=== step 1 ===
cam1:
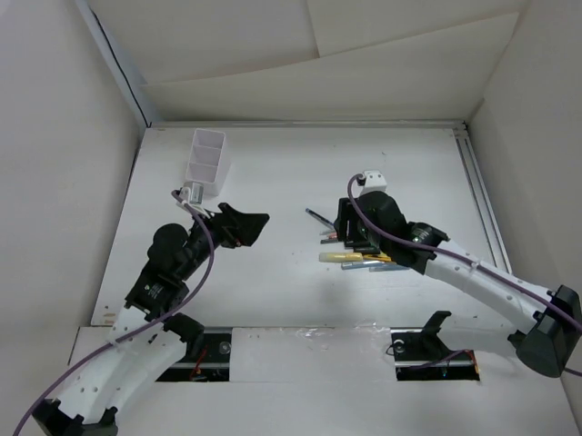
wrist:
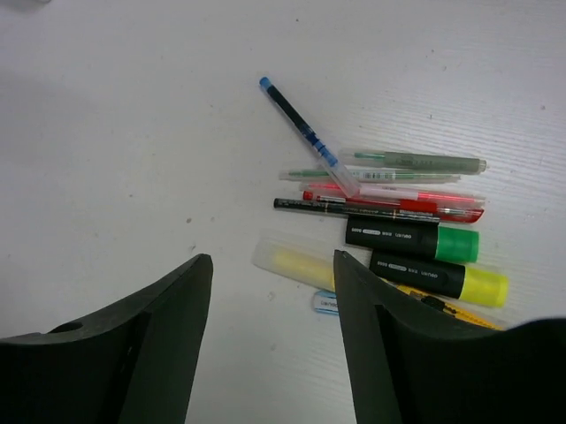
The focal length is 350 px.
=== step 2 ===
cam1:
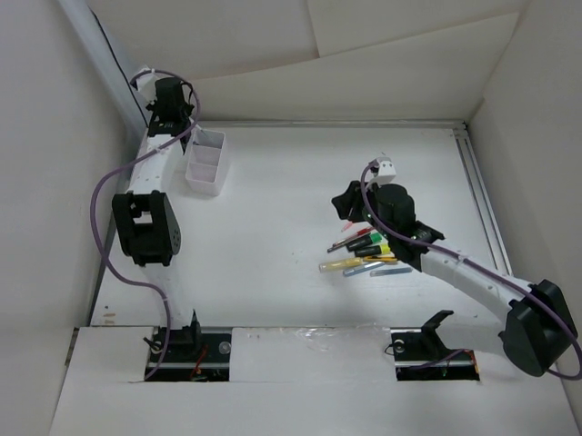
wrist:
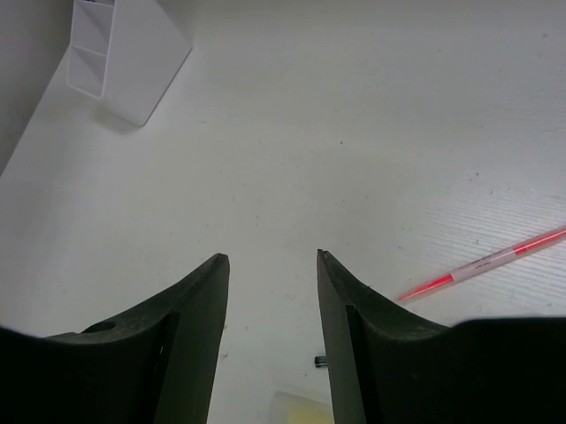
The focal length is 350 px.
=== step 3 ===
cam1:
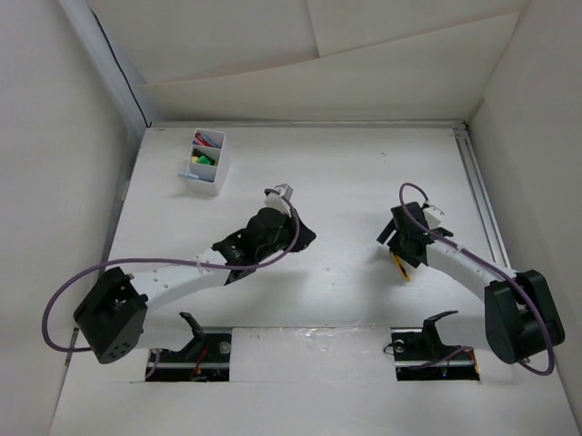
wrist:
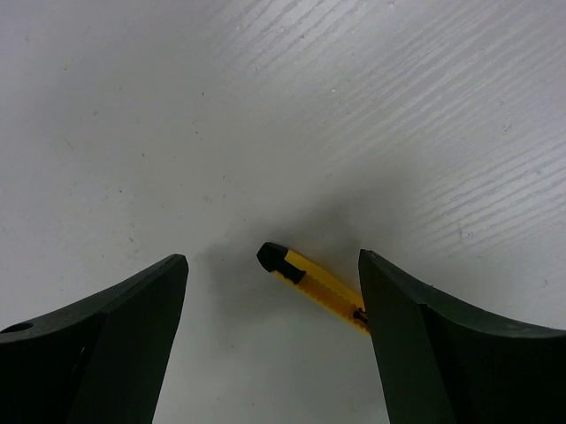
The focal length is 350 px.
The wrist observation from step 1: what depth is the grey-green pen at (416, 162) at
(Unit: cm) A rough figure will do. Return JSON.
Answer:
{"estimate_cm": 30}
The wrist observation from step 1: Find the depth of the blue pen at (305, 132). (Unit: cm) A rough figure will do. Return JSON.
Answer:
{"estimate_cm": 31}
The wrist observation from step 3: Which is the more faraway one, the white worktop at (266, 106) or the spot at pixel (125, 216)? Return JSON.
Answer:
{"estimate": "spot at pixel (125, 216)"}
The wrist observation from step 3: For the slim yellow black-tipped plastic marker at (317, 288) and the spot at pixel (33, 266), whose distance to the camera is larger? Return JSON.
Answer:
{"estimate": "spot at pixel (33, 266)"}
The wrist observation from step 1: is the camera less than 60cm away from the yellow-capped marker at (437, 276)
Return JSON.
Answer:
{"estimate": true}
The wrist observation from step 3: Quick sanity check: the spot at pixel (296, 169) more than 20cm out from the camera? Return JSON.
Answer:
{"estimate": false}
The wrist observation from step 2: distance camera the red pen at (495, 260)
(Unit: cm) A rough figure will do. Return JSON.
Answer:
{"estimate_cm": 27}
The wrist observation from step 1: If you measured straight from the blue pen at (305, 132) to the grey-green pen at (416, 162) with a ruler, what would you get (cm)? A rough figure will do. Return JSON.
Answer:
{"estimate_cm": 10}
